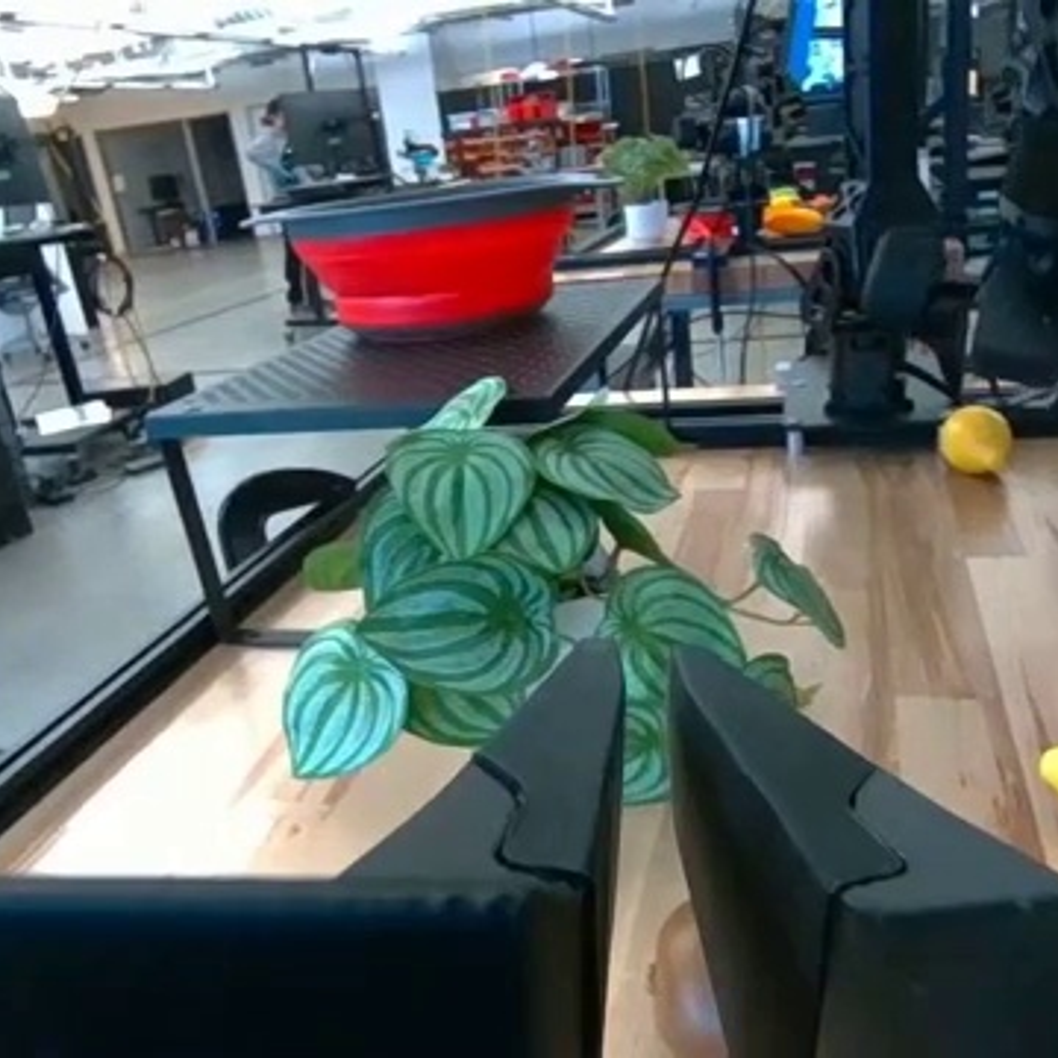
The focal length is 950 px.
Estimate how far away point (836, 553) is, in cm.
57.9
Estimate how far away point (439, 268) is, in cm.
59.4
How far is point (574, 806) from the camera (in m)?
0.069
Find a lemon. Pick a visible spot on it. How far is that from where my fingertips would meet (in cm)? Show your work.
Where the fingertips would meet: at (646, 702), depth ≈ 11.0 cm
Lemon: at (971, 439), depth ≈ 67.1 cm
Forward = object depth - fingertip depth = 67.1 - 11.0 = 56.1 cm
Right of the fingertips ≈ 28.2 cm
Down from the fingertips ≈ -8.7 cm
Total distance = sqrt(forward^2 + right^2 + down^2) = sqrt(56.1^2 + 28.2^2 + (-8.7)^2) = 63.4 cm
